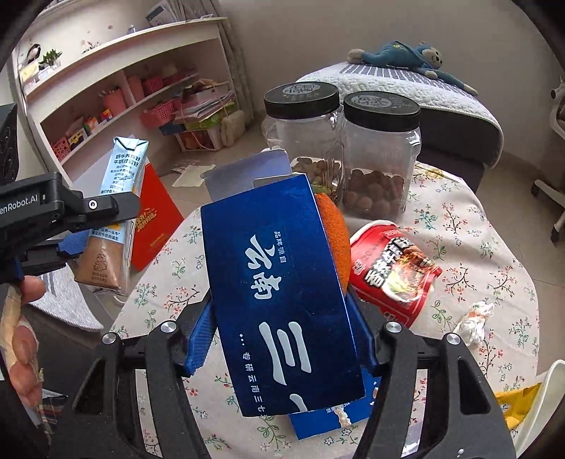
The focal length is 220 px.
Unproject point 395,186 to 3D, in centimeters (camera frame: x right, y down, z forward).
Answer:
(14.1, -5.6, 24.4)

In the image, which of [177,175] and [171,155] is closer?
[177,175]

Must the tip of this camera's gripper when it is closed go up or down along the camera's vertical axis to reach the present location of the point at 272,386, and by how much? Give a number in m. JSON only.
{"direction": "down", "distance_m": 0.030}

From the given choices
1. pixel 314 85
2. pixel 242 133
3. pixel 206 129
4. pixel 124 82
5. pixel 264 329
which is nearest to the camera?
pixel 264 329

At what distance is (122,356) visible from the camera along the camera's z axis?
5.6cm

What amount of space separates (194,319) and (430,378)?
0.100 meters

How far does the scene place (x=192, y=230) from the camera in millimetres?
333

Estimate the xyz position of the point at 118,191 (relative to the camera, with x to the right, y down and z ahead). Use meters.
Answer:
(-0.108, -0.026, 0.112)

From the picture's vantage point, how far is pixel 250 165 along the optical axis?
0.379 ft

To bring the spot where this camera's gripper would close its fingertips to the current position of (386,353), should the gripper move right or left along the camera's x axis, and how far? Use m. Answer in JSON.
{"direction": "right", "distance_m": 0.036}

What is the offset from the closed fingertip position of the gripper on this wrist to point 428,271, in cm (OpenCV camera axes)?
(12.8, -0.1, 3.0)

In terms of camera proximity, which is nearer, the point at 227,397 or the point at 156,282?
the point at 227,397

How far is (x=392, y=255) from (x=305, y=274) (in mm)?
127

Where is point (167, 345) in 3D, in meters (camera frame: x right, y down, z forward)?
(-0.042, 0.042, 0.063)

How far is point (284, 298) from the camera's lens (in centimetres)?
8.7

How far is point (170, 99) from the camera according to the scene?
910 mm

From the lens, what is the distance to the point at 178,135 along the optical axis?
43.89 inches

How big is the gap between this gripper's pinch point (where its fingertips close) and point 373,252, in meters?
0.101

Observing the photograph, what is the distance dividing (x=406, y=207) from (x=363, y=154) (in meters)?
0.124

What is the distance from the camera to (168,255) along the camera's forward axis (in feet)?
1.007

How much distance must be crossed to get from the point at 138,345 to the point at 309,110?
236 mm

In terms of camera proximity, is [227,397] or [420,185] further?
[420,185]

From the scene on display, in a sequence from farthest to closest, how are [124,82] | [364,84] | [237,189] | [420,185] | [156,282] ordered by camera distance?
1. [124,82]
2. [364,84]
3. [420,185]
4. [156,282]
5. [237,189]

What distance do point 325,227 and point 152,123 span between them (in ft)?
4.097

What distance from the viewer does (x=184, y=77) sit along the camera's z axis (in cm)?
89.9

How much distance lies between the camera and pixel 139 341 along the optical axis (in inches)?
2.61

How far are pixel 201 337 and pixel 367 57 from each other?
0.846m
